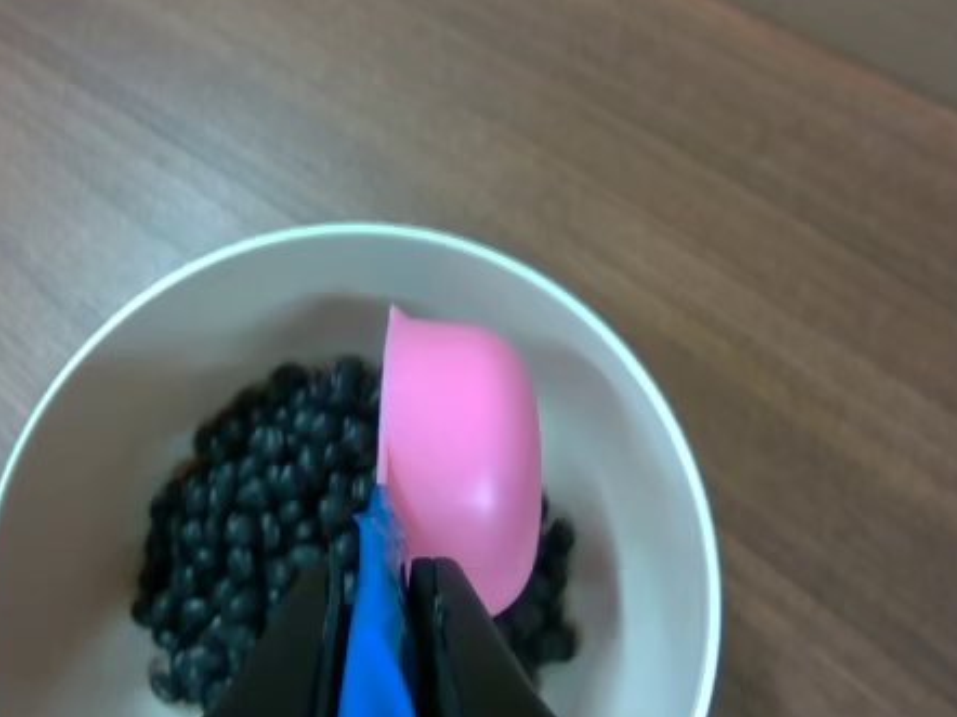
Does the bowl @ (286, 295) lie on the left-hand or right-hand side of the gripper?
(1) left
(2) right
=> 1
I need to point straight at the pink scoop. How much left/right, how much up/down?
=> Right 0.5 in; up 0.5 in
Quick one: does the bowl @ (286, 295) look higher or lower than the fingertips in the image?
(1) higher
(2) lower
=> 1
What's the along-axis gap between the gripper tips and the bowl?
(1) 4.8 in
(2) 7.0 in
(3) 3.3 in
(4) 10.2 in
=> 1
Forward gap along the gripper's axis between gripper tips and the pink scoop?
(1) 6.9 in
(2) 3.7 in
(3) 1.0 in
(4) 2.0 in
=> 4
